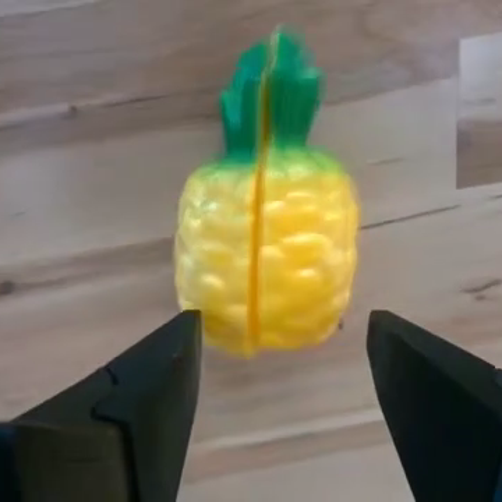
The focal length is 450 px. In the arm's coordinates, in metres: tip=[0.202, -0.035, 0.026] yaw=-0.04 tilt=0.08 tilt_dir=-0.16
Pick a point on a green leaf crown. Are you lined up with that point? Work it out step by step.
Green leaf crown: pixel (290, 105)
Where the gripper would land: (293, 328)
Error right in the picture ≈ 0.001 m
Error up in the picture ≈ 0.052 m
Picture right, in the arm's axes = (cos(yaw), sin(yaw)) = (cos(-0.04), sin(-0.04)) = (0.999, -0.040)
Picture up, in the arm's axes = (-sin(yaw), cos(yaw)) = (0.040, 0.999)
Move = error right × picture right + error up × picture up = 0.001 × (0.999, -0.040) + 0.052 × (0.040, 0.999) = (0.003, 0.052) m
Target = tip + move = (0.202, -0.035) + (0.003, 0.052) = (0.205, 0.017) m
Distance to move = √(0.003² + 0.052²) = 0.052 m
Lined up (within 0.02 m)? 0.052 ≥ 0.02, so no
